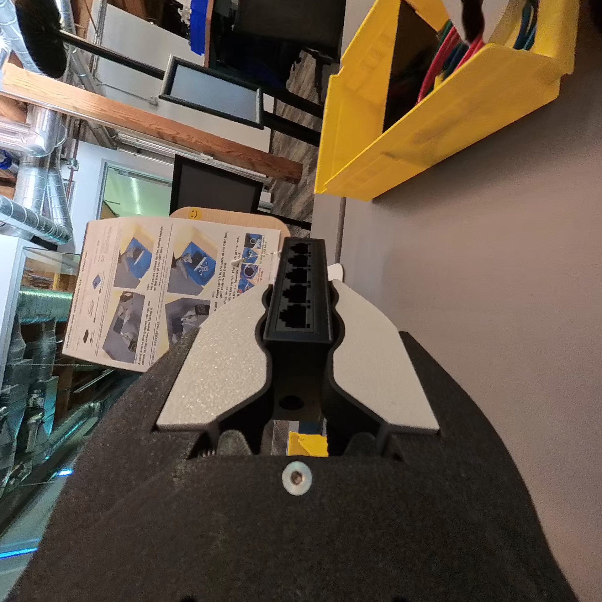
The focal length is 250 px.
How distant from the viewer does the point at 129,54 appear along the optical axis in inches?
161.98

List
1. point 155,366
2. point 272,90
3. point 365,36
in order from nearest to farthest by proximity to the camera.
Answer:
point 155,366 → point 365,36 → point 272,90

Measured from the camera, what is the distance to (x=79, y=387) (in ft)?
15.41

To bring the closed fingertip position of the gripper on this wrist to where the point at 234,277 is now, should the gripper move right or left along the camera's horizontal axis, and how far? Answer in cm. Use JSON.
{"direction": "left", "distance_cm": 12.0}

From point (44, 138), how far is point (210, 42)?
6.057 ft

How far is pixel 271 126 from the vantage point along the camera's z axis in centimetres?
93.2

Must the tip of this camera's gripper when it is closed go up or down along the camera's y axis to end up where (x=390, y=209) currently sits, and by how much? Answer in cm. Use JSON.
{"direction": "up", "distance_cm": 13.8}

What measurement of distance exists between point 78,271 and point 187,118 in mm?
5140

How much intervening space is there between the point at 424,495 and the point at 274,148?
5550 millimetres

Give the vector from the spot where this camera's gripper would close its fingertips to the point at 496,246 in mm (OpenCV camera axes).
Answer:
(197, -46, 109)

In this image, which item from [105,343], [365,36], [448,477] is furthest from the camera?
[105,343]

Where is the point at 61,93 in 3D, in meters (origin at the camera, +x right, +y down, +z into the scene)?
(-2.102, -1.821, 2.221)

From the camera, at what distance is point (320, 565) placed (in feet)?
0.13

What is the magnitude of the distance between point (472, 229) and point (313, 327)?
278mm

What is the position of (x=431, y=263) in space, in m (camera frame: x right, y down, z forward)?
(0.167, -0.047, 0.322)

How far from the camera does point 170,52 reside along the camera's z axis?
4344 millimetres

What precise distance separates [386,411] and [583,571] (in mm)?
256

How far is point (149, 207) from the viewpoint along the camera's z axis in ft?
13.67

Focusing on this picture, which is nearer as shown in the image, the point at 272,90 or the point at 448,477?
the point at 448,477

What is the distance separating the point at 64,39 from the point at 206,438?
2306 millimetres

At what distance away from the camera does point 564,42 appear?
18.7 cm

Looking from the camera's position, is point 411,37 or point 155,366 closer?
point 155,366

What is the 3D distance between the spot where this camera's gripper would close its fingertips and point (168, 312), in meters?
0.39

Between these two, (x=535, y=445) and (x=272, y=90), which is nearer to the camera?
(x=535, y=445)

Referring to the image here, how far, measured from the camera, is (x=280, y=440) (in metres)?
2.69

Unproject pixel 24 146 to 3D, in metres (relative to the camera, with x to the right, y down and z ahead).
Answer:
(-2.499, -1.399, 2.284)

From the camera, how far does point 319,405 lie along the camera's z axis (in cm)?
10.5
